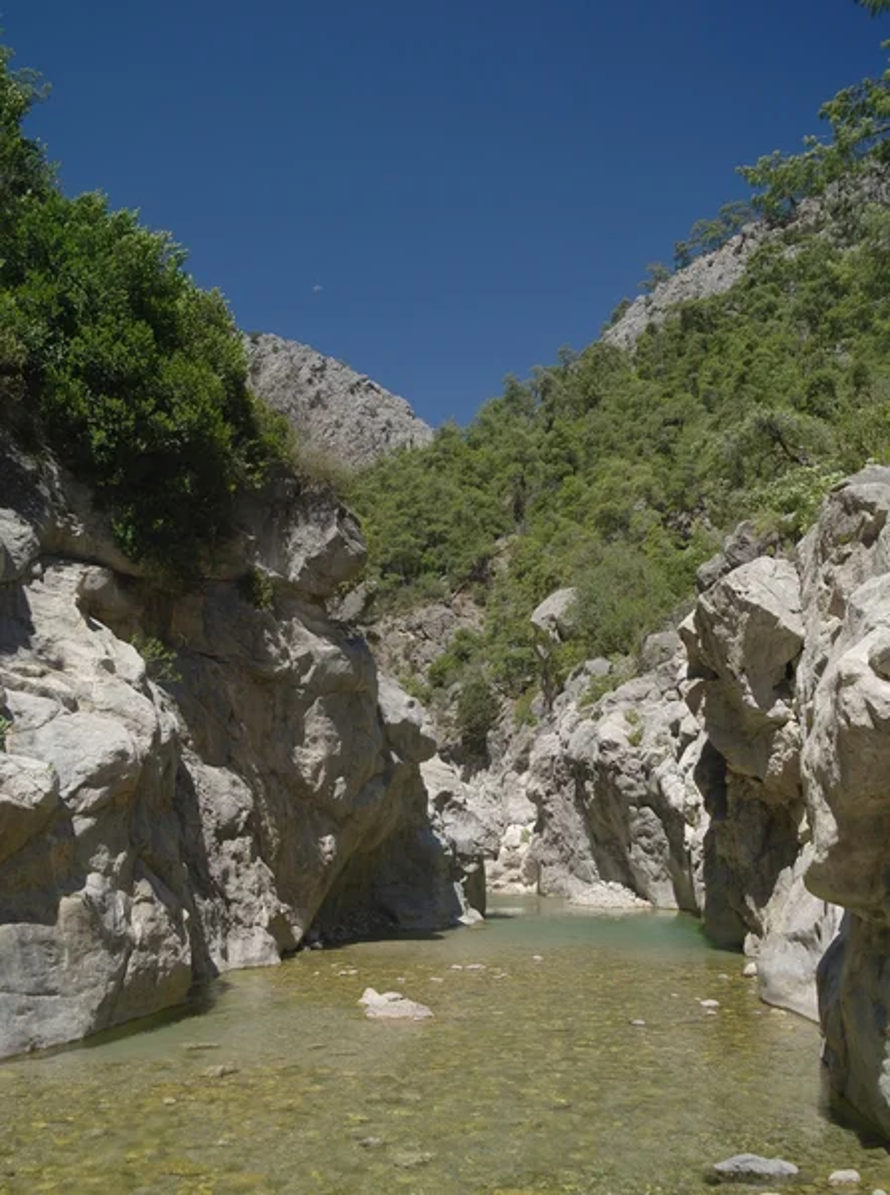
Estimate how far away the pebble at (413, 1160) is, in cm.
798.0
